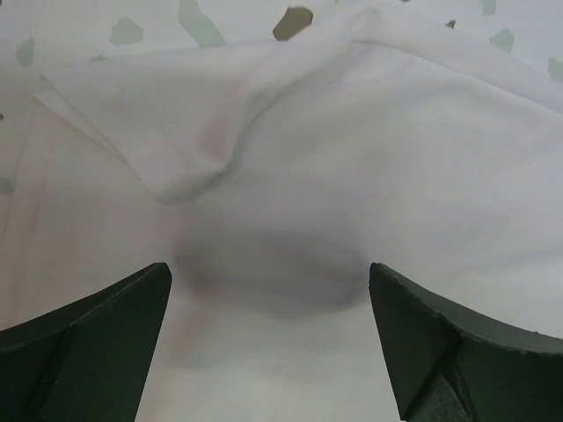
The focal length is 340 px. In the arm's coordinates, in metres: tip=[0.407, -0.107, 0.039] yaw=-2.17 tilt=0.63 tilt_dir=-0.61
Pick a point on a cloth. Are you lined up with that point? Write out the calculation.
Cloth: at (266, 167)
Spot straight below the gripper: (269, 252)
Gap right in the picture: about -0.001 m
Gap up in the picture: about 0.043 m
Picture right, in the arm's axes = (cos(yaw), sin(yaw)) = (cos(-2.17), sin(-2.17)) = (-0.564, -0.826)
Picture up, in the arm's axes = (-sin(yaw), cos(yaw)) = (0.826, -0.564)
Move = gap right * picture right + gap up * picture up = -0.001 * (-0.564, -0.826) + 0.043 * (0.826, -0.564) = (0.036, -0.023) m
Target = tip + move = (0.407, -0.107) + (0.036, -0.023) = (0.443, -0.130) m
Length of the move = sqrt(0.036^2 + (-0.023)^2) = 0.043 m
Lined up (within 0.02 m)? 0.043 >= 0.02, so no
